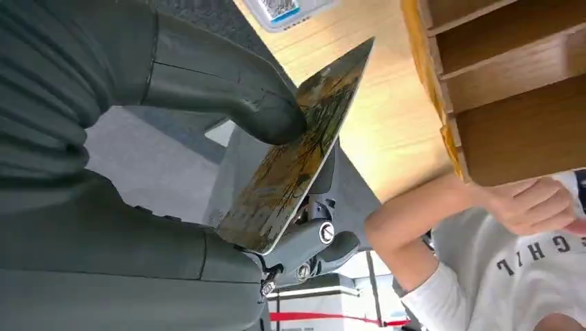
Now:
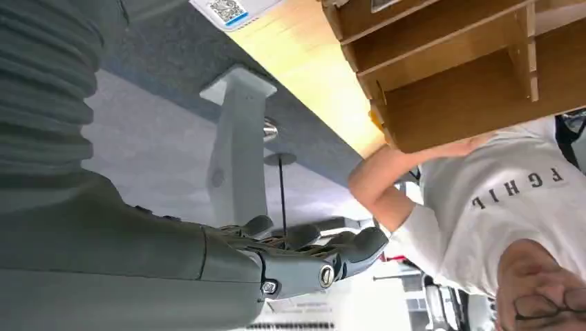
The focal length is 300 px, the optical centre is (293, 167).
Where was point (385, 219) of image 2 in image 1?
[403, 276]
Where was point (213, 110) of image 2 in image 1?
[217, 151]
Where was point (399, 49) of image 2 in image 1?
[497, 48]
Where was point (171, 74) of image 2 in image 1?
[179, 111]
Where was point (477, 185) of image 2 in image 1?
[501, 246]
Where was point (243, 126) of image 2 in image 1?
[246, 169]
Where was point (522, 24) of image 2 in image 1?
out of view
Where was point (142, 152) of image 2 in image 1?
[136, 188]
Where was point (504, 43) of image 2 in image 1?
out of view
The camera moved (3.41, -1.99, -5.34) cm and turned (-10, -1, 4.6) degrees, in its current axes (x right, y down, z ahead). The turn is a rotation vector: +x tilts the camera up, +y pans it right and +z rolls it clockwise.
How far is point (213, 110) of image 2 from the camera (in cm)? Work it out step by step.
Same point in image 1: (217, 151)
Lens distortion: small
Corrected for the turn = (217, 151) rotated by (10, 1, -4.6) degrees = (218, 104)
Disparity in y = 104 - 110 = -6 px, too small to triangulate
Depth ≈ 174.7 cm
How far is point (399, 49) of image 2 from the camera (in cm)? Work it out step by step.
Same point in image 1: (497, 48)
Lens distortion: small
Corrected for the turn = (497, 48) rotated by (10, 1, -4.6) degrees = (512, -39)
Disparity in x = 512 - 399 = 113 px
Pixels from centre = 512 - 293 = 219 px
Depth = (focal length × move right - pixels from centre × move ahead) / disparity = (300 × 3.41 - 219 × (-5.34)) / 113 = (1023 - (-1169.46)) / 113 = 2192.46 / 113 = 19.4 cm
